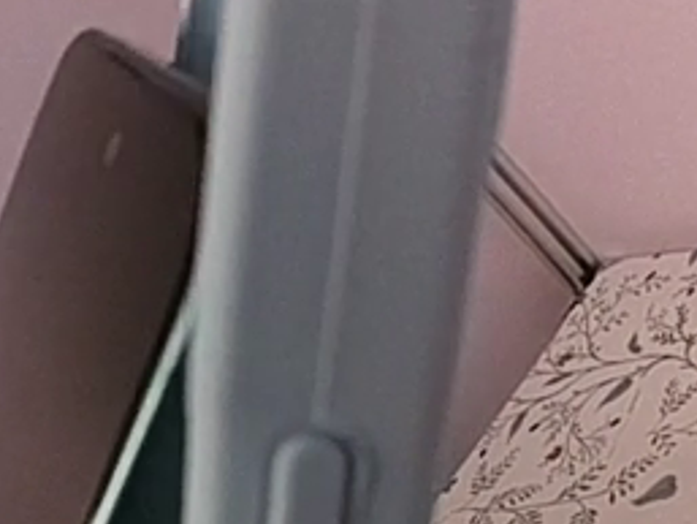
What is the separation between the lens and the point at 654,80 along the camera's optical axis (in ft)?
1.983

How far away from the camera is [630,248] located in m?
0.778

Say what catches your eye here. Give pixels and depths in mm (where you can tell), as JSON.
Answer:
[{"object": "phone", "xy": [50, 503]}, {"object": "case", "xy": [334, 395], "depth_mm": 42}]

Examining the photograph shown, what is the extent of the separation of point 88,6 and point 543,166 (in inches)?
15.60

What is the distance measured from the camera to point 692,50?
22.04 inches

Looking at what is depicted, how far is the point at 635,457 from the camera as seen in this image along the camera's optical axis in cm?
54.6

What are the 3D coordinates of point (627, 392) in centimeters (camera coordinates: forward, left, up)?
(60.8, -19.1, -8.5)

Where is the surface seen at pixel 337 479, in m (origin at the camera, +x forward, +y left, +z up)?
(0.042, 0.000, -0.010)

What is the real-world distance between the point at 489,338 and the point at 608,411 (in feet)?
0.697

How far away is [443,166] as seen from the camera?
0.041 m

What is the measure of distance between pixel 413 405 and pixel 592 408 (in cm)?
61.1

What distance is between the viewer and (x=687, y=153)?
2.085 ft

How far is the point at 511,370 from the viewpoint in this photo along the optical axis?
0.816 metres

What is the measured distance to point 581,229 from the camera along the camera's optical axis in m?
0.808
